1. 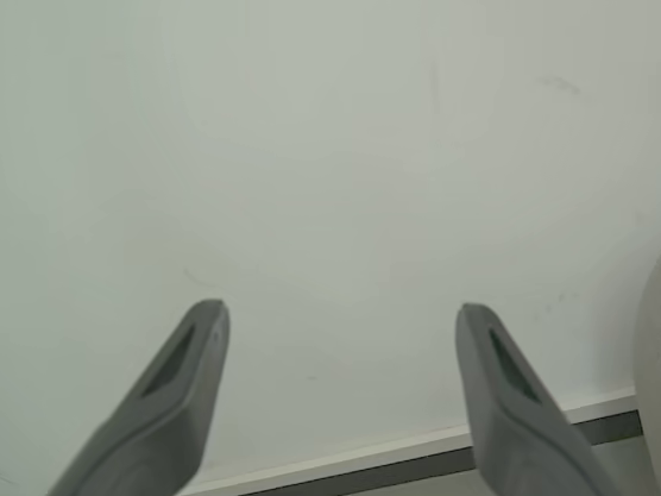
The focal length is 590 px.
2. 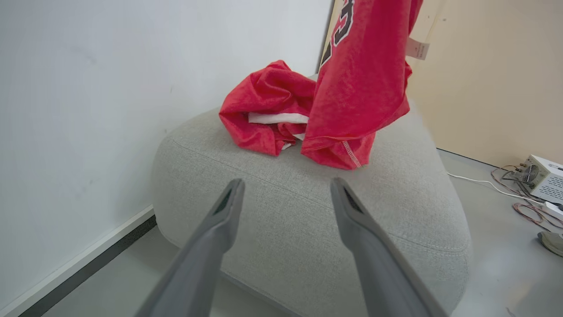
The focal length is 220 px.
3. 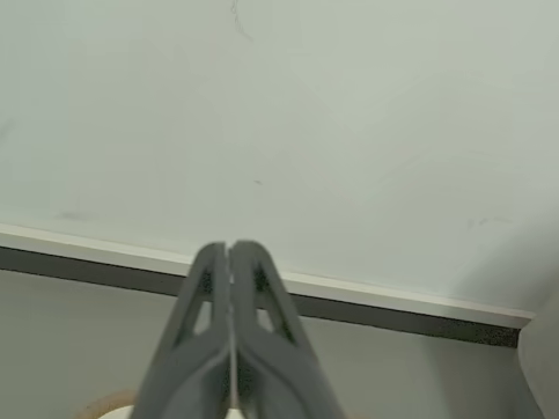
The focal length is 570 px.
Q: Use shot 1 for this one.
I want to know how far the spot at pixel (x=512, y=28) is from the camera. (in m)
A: 0.504
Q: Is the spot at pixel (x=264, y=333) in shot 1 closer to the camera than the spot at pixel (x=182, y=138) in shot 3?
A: nope
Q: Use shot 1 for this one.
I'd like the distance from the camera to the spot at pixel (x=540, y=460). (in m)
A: 0.073
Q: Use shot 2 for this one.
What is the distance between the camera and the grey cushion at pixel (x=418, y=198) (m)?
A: 0.311
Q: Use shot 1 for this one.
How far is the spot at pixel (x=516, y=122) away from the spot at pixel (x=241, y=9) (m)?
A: 0.268
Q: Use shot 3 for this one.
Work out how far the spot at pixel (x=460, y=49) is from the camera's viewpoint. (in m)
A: 0.569
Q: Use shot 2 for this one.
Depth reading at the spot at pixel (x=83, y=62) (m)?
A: 0.321
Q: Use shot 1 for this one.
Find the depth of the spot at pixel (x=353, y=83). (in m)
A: 0.544
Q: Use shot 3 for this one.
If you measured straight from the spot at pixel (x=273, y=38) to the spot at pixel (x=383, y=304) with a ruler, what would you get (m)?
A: 0.401
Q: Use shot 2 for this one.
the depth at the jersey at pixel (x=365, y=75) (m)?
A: 0.219
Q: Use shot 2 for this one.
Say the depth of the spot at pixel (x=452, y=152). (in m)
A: 1.368
